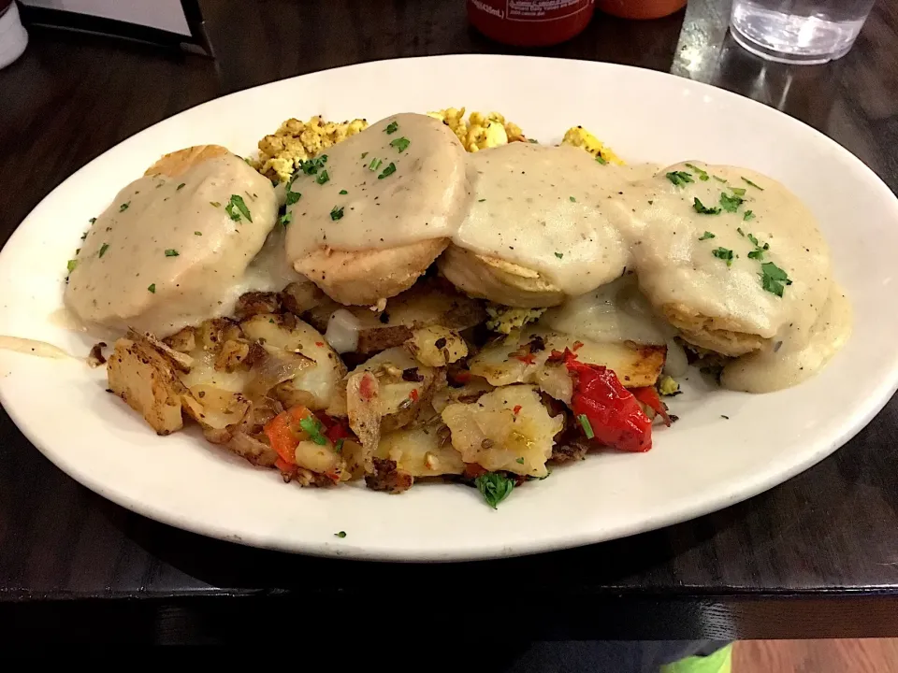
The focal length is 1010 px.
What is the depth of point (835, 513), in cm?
34.7
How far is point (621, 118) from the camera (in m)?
0.44
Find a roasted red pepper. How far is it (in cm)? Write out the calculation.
Location: (608, 407)
Edges: (564, 353), (644, 451)
Apparent size = √((644 − 564)² + (451 − 353)²) = 127 px
True size ≈ 4.2 cm
Distance from the camera = focal length × true size / apparent size = 1010 × 4.2 / 127 = 33.4 cm
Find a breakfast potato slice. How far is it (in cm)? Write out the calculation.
Location: (543, 341)
Edges: (474, 356), (663, 360)
Apparent size = √((663 − 474)² + (360 − 356)²) = 189 px
True size ≈ 6.6 cm
Distance from the camera = focal length × true size / apparent size = 1010 × 6.6 / 189 = 35.3 cm
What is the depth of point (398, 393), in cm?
34.6
